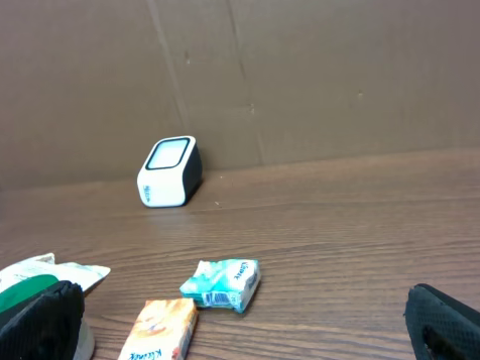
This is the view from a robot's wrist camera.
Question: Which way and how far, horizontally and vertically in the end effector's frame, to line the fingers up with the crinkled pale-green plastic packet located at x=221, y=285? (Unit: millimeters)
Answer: left by 31 millimeters, down by 161 millimeters

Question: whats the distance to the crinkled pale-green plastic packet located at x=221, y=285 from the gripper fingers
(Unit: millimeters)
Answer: 244 millimeters

